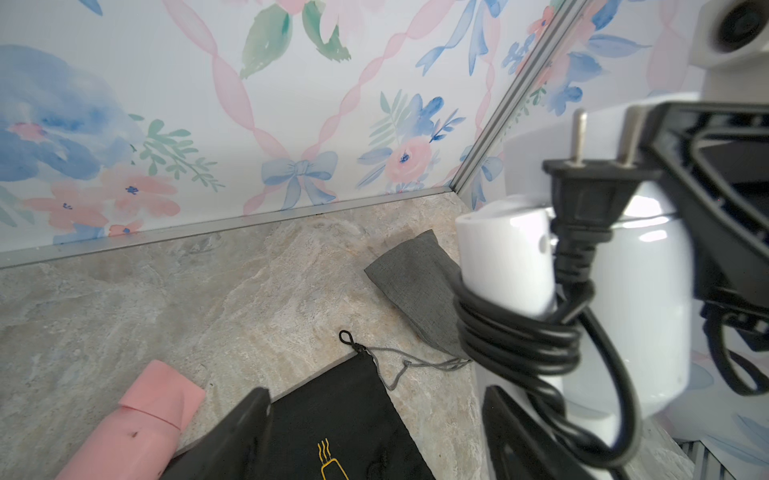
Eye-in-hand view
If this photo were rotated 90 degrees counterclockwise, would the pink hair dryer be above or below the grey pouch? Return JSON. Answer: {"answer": "below"}
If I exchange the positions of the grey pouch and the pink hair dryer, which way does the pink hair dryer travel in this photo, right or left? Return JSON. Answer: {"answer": "right"}
